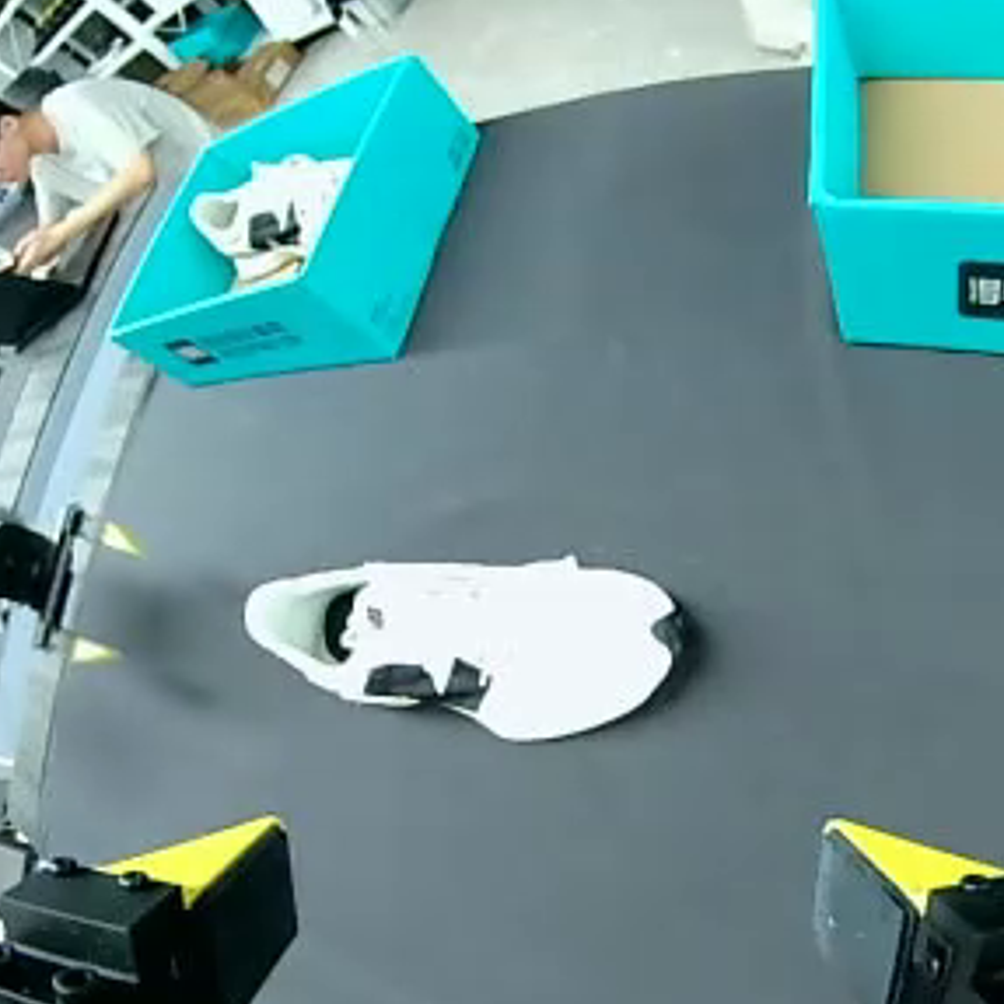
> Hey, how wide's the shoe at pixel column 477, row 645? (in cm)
I'd say 10.5 cm.
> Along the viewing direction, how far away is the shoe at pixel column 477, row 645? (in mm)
Looks like 482 mm.
